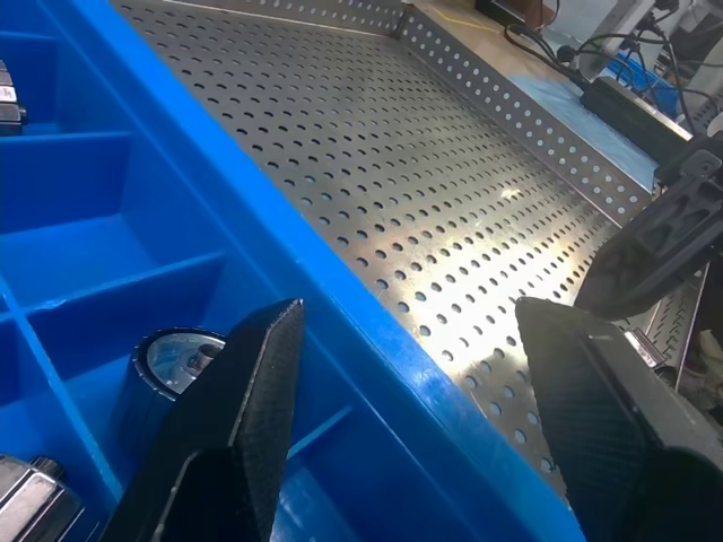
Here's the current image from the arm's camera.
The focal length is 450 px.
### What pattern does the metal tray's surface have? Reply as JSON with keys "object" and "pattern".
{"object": "metal tray", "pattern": "rows of small punched holes"}

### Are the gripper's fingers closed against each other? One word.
No

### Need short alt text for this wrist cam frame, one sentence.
Black gripper fingers over the edge of a blue divided bin holding metal parts, beside a metal tray.

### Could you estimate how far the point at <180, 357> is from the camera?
about 11.0 centimeters

